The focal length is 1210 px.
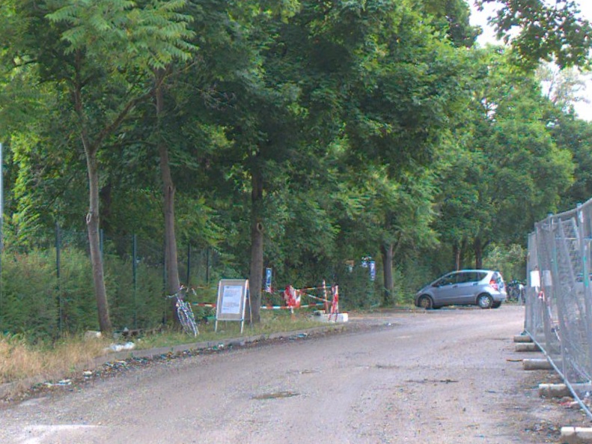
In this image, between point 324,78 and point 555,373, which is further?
point 324,78

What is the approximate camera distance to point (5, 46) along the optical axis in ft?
58.6

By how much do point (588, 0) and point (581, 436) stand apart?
9.72 metres

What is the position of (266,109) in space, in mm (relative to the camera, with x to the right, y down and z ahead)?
(-594, -2140, 24373)

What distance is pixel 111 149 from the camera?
82.4 ft

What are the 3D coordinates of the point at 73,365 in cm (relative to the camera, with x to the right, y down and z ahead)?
(-315, 193, 1690)

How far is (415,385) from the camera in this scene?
15549mm

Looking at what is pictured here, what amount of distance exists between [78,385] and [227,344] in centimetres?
801

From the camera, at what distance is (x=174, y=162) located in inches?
927

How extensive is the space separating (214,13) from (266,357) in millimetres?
5482

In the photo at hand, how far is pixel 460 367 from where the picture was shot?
1791 cm

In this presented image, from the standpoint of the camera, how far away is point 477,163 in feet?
206

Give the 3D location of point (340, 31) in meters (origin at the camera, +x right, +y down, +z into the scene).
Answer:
(1.01, -4.16, 28.15)

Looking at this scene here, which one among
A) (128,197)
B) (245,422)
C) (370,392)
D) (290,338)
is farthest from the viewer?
(128,197)

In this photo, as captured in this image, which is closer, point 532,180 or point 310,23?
point 310,23

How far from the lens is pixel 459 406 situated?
1335 centimetres

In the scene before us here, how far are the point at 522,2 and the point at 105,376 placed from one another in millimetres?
8086

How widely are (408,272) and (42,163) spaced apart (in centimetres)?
3968

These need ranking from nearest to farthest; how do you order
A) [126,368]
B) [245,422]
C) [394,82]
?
[245,422] → [126,368] → [394,82]

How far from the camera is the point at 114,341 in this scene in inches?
799

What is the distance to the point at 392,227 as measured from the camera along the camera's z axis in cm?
5176

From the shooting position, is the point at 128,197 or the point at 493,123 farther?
the point at 493,123

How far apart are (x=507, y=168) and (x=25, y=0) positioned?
54749 mm
